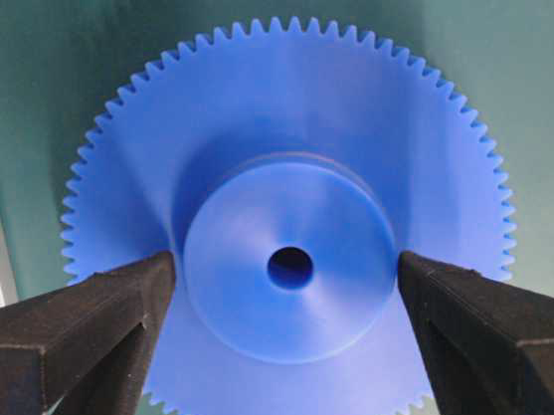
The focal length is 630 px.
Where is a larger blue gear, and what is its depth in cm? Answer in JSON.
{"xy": [255, 143], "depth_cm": 16.3}
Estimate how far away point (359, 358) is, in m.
0.182
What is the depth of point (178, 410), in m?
0.187
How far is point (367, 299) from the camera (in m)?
0.168
